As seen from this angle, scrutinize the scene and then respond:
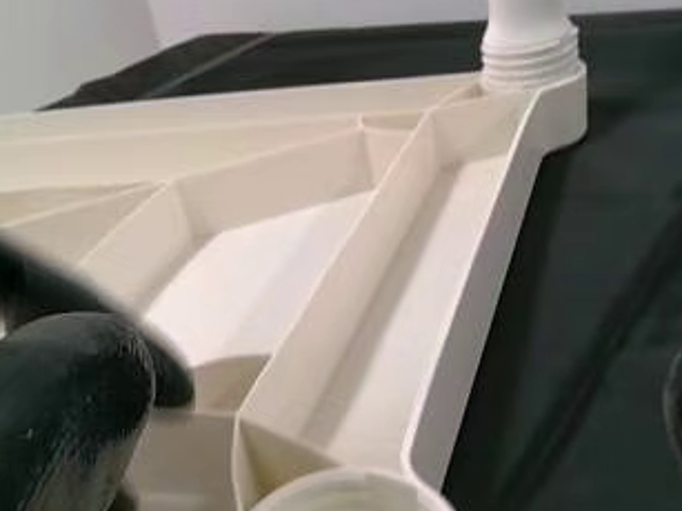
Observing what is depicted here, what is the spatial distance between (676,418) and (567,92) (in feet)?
1.204

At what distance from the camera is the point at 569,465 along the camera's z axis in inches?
10.46

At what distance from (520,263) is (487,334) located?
0.267ft

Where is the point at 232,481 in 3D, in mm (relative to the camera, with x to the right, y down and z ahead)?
(-29, 60, 237)

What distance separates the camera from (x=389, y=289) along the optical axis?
1.173 feet

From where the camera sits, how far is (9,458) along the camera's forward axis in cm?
6.6

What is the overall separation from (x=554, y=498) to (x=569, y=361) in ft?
0.231

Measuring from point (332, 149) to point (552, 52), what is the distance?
11.9 cm

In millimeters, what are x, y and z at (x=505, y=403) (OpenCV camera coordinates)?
(55, 49, 298)

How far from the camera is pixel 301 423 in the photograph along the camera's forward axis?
10.61 inches

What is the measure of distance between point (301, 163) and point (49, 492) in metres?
0.399

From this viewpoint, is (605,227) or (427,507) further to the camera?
(605,227)

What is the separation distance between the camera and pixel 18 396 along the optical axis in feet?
0.237

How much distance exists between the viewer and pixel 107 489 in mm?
90

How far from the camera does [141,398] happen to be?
0.098 meters

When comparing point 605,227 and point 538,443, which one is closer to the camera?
point 538,443

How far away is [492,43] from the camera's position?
43.4cm

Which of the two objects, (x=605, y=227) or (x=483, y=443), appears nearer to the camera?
(x=483, y=443)

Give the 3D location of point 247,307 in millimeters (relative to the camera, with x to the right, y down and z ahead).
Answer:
(-40, 23, 386)

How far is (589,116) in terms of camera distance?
51.7 cm

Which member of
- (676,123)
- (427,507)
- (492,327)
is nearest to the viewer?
(427,507)

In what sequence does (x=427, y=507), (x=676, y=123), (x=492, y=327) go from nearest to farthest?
(x=427, y=507)
(x=492, y=327)
(x=676, y=123)

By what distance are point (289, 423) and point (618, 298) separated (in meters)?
0.154
